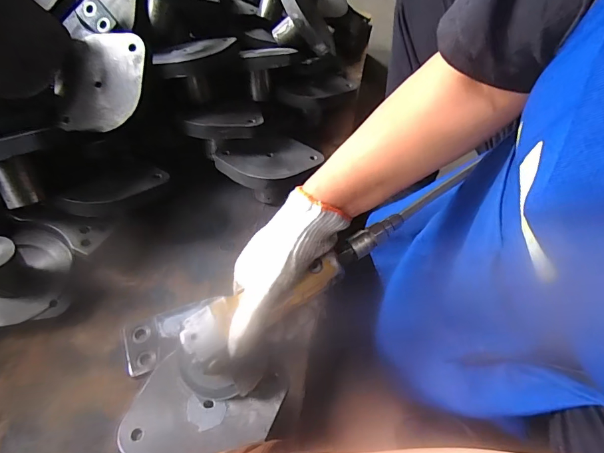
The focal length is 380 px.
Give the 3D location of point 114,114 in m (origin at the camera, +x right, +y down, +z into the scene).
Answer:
(-0.268, -0.159, 0.536)

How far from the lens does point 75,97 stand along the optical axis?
0.548 metres

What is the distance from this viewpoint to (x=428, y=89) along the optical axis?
319 mm

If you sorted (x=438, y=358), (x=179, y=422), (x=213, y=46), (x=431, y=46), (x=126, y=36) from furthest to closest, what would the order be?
(x=213, y=46)
(x=126, y=36)
(x=431, y=46)
(x=438, y=358)
(x=179, y=422)

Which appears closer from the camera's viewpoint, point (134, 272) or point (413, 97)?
point (413, 97)

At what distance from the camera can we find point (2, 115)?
0.495m

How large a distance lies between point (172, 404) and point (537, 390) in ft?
1.129

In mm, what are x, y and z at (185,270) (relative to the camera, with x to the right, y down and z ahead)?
(-177, 66, 571)

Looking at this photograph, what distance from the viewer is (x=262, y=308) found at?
12.94 inches

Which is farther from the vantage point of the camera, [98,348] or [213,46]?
[213,46]

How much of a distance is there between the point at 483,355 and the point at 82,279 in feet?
1.719

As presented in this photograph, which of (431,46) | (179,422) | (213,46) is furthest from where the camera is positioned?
(213,46)

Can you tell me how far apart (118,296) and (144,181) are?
16.6 centimetres

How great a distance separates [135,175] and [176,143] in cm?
11.6

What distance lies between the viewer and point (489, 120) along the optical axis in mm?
319

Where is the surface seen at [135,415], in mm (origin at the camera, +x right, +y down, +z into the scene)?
(-167, 189, 377)

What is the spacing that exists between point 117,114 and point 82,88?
7.0cm

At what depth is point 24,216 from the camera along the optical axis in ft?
1.702

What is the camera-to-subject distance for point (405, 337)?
488 mm

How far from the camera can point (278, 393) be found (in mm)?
408

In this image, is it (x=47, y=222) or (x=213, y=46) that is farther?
(x=213, y=46)

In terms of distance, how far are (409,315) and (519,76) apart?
306 millimetres

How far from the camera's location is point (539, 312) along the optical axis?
329 mm
